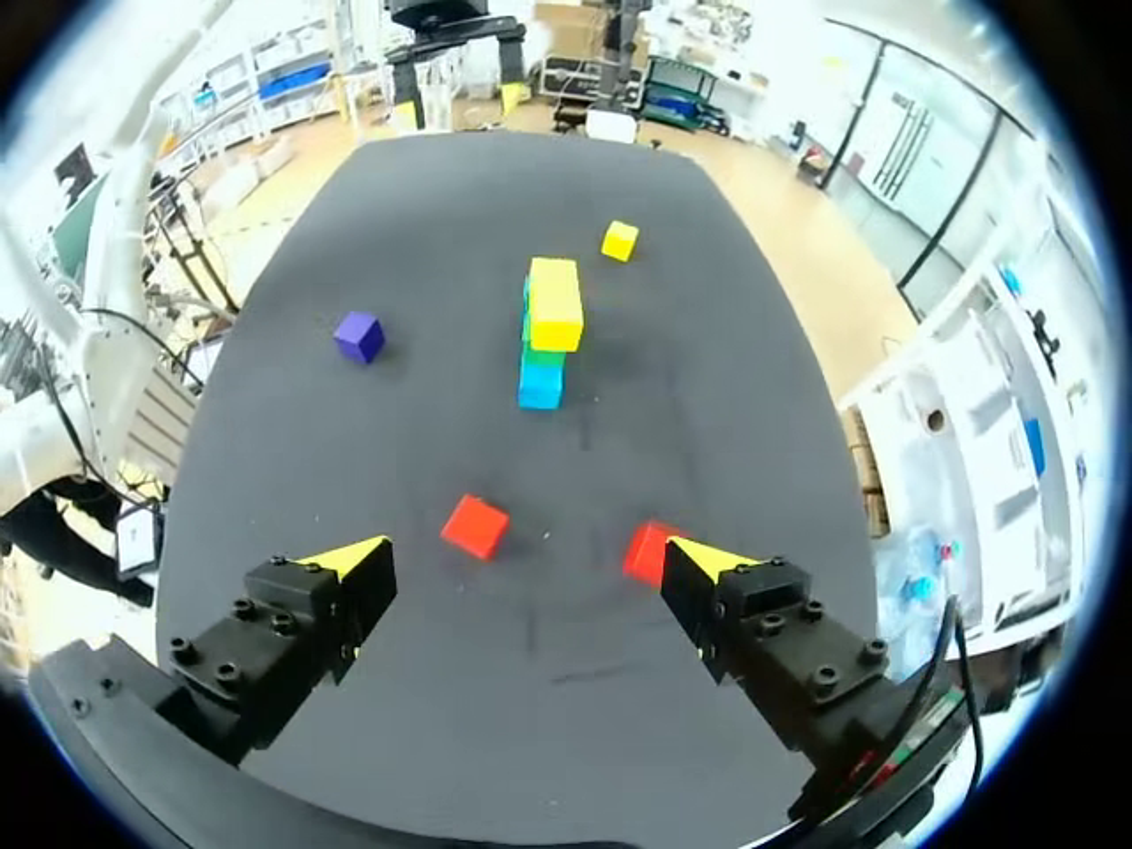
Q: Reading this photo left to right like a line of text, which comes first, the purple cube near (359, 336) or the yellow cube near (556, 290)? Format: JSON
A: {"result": "the purple cube"}
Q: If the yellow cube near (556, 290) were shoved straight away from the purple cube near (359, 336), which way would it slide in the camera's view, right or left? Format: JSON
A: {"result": "right"}
